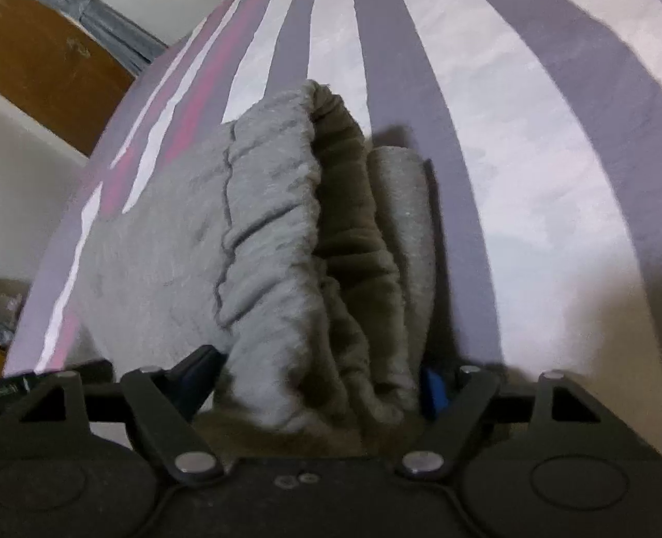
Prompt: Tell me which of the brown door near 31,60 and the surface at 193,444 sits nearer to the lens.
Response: It's the surface at 193,444.

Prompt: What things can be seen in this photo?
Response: There is a folded grey garment with a gathered band, a striped cover, a black gripper, a brown wooden panel or door, and some blue-grey fabric in the background.

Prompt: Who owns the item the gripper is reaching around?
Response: The photo doesn't show who owns it, so I can't tell.

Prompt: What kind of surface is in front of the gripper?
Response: It is a soft, bed-like surface covered with striped fabric in purple, white and pink.

